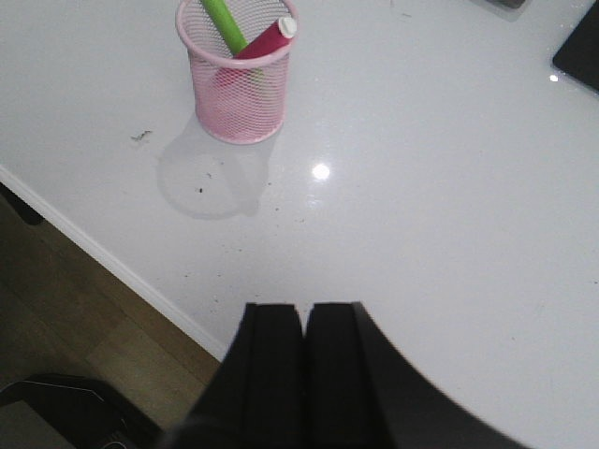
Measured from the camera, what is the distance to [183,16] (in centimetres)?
33.5

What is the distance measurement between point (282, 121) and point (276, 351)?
34.3 centimetres

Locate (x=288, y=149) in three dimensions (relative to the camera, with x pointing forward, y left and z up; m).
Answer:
(0.411, 0.007, 0.058)

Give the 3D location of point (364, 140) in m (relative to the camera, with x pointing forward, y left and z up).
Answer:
(0.424, -0.063, 0.067)

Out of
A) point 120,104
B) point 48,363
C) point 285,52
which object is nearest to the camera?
point 285,52

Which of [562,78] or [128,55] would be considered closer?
[128,55]

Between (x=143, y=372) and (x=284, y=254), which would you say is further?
(x=143, y=372)

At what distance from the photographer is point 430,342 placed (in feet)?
1.134

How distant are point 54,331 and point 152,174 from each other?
82.8 centimetres

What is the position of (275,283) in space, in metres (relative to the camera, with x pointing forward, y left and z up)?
(0.354, 0.016, -0.054)

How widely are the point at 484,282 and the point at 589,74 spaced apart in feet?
0.920

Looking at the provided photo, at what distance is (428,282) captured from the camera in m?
0.367

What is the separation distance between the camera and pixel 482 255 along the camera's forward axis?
38.2 cm

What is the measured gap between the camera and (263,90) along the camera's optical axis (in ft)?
1.162

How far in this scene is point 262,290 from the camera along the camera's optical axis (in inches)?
13.82

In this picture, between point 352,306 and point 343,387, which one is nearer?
point 343,387

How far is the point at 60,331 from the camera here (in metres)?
1.038

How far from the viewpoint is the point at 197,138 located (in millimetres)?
406

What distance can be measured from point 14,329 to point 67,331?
115mm

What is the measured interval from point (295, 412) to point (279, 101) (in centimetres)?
33.3

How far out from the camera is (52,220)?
14.18 inches

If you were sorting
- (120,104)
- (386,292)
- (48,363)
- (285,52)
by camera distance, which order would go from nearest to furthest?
(285,52), (386,292), (120,104), (48,363)

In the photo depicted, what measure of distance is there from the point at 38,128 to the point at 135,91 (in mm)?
86
